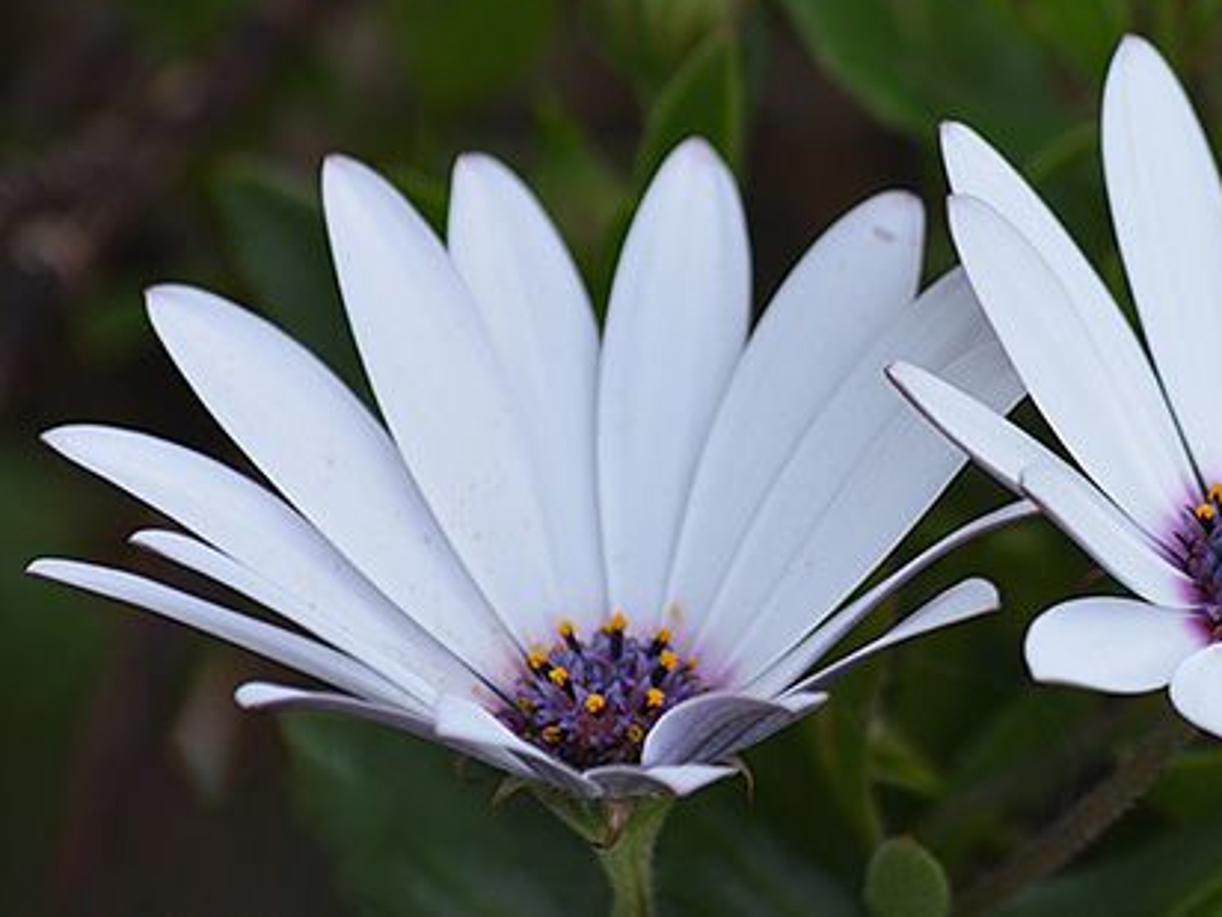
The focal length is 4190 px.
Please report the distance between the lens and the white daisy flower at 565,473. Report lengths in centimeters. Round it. About 25 centimetres.
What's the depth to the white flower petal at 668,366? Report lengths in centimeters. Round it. About 25 centimetres.
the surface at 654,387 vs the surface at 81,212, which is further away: The surface at 81,212.
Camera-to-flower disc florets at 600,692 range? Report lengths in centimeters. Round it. About 25 centimetres.
